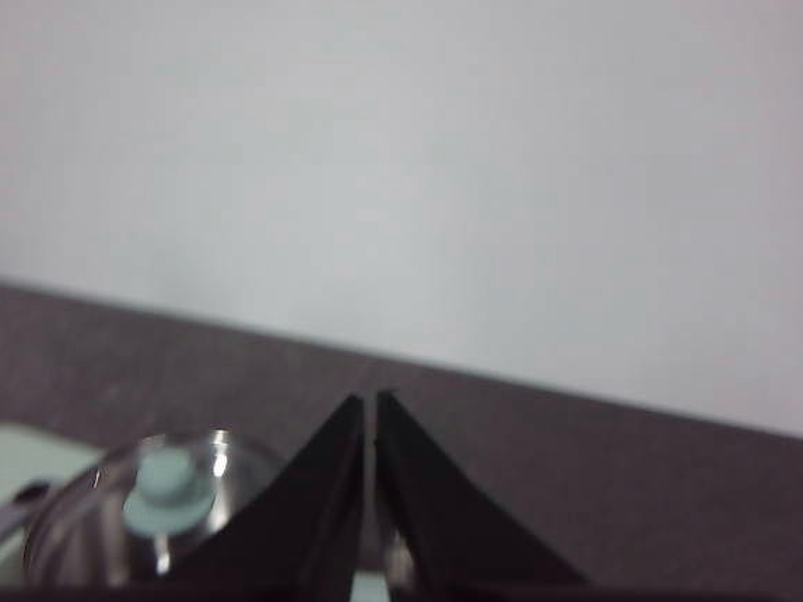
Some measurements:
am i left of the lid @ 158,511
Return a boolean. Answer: false
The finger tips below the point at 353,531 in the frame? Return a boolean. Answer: false
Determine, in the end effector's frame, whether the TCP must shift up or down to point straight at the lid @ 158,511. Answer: down
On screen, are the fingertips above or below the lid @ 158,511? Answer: above
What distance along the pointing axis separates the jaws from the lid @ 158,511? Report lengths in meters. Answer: 0.168 m
